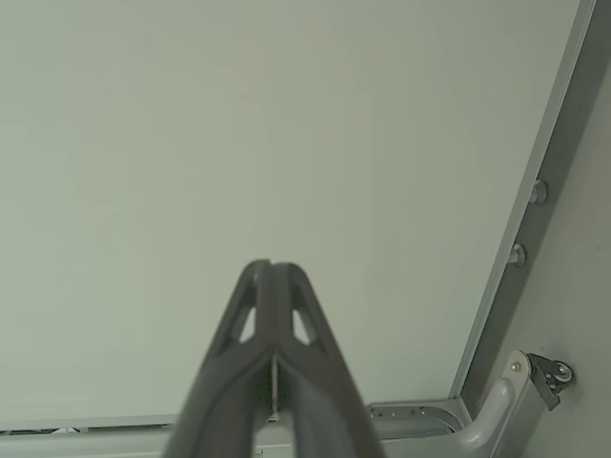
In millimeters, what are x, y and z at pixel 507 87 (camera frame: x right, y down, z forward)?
(247, -173, 658)

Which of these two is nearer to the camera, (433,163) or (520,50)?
(520,50)

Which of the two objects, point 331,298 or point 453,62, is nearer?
point 453,62

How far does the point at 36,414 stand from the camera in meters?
0.82

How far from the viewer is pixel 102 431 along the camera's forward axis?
0.83m

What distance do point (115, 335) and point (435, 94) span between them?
1.850ft

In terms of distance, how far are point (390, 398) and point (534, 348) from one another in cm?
25.9

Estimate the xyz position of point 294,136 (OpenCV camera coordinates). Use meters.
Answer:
(-0.013, -0.116, 0.648)

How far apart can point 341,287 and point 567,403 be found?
0.36m

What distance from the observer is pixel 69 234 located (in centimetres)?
65.6

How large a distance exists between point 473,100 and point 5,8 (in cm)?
54.7

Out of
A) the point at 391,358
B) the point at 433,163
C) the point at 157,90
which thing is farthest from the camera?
the point at 391,358

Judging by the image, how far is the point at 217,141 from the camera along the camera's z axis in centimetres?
63.4

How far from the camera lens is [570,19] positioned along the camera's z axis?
2.047 ft

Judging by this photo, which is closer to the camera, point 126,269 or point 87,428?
point 126,269

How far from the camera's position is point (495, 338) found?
0.94m

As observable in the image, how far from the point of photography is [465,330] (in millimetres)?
875

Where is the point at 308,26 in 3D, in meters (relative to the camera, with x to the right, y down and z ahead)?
(0.003, -0.227, 0.582)

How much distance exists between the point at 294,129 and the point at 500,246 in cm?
36.6

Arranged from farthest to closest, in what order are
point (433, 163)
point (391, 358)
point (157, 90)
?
point (391, 358) > point (433, 163) > point (157, 90)

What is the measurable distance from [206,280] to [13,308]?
0.28m

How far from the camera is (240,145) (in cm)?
64.2

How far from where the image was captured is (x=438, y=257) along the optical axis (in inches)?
30.88
